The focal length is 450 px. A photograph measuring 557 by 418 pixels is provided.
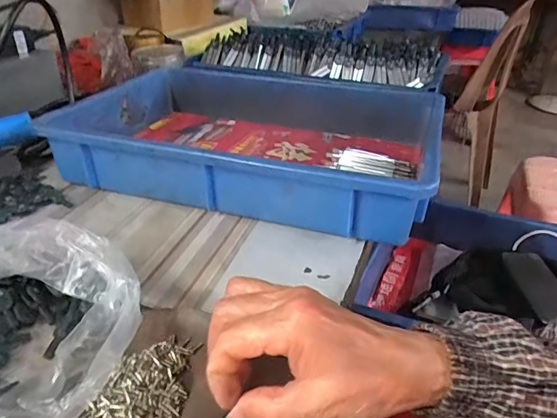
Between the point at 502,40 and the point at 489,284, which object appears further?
the point at 502,40

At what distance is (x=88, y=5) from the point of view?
84.5 centimetres

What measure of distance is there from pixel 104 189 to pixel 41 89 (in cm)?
28.7

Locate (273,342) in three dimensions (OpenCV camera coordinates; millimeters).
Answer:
(-2, 67, 224)

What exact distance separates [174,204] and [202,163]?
85 mm

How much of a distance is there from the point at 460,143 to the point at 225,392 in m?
2.40

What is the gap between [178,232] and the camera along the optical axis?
0.45 m

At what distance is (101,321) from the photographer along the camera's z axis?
312 mm

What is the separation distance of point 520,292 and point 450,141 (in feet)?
6.39

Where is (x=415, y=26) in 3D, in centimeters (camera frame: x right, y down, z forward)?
(51.3, -68.3, 167.1)

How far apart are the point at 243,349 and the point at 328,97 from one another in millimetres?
500

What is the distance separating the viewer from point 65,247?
1.148ft

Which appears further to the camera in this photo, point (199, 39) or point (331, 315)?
point (199, 39)

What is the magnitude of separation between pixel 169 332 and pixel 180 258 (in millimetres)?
106

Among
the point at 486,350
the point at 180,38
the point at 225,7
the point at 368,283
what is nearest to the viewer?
the point at 486,350

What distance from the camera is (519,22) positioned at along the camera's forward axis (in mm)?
1343

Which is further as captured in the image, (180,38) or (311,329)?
(180,38)

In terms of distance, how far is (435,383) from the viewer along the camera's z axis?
0.24m

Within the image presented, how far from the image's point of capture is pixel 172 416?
0.858ft

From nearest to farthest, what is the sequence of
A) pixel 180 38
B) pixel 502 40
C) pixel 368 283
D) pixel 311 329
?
pixel 311 329
pixel 368 283
pixel 180 38
pixel 502 40

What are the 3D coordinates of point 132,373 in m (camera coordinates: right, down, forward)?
(-0.091, 0.103, 0.280)

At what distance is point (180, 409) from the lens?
267 mm

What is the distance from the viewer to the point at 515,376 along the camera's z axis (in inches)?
9.67
